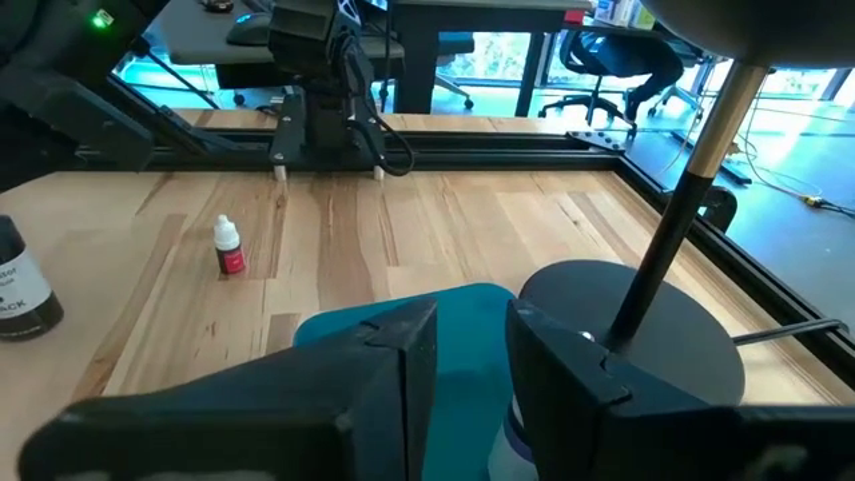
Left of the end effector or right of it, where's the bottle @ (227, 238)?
left

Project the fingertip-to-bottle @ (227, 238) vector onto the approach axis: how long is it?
approximately 0.209 metres

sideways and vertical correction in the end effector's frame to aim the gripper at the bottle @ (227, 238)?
left: 0.167 metres / down: 0.056 metres

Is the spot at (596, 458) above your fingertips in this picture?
no

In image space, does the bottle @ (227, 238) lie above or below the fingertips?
above

